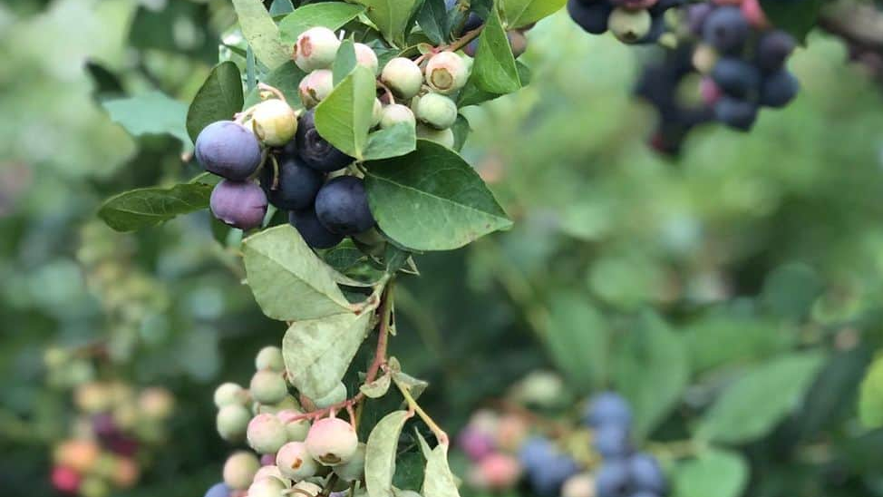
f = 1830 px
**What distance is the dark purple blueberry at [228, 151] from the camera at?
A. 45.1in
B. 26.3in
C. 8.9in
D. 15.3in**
D

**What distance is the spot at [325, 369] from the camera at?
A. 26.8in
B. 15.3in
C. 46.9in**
B

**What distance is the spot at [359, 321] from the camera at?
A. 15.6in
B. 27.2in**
A

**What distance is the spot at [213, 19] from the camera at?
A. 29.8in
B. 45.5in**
A

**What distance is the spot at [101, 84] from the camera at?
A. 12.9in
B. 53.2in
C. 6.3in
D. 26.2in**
D

